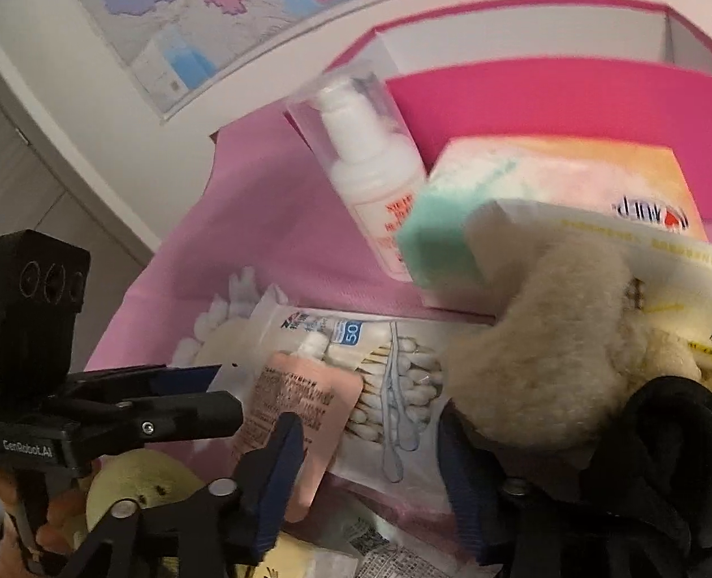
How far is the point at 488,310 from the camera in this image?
0.491 feet

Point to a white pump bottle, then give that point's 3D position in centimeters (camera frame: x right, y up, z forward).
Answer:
(367, 160), at (0.5, 5.8, 15.0)

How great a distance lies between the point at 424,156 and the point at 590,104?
0.338 feet

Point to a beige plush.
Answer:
(548,341)

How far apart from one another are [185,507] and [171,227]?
1.280 metres

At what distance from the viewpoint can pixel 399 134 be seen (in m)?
0.150

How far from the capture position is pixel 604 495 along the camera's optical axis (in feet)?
0.185

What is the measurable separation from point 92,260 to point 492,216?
1.443 metres

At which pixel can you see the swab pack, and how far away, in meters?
[396,375], 0.145 meters

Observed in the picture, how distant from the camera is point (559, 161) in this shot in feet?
0.404

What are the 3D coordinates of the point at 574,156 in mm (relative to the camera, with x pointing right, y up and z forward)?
(93, 61, 122)

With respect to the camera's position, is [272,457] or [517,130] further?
[517,130]

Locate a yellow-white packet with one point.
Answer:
(678,285)

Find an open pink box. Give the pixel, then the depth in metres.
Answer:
(565, 104), 0.129 metres

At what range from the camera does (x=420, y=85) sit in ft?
0.521

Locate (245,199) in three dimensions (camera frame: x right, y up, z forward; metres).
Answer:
(-0.130, 0.108, 0.390)

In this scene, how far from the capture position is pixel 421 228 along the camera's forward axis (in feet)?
0.453

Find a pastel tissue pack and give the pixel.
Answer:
(548, 183)

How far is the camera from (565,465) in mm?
89

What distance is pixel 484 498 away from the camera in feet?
0.213

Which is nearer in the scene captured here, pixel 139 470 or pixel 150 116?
pixel 139 470

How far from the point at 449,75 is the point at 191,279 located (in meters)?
0.292

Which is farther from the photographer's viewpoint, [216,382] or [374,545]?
[216,382]
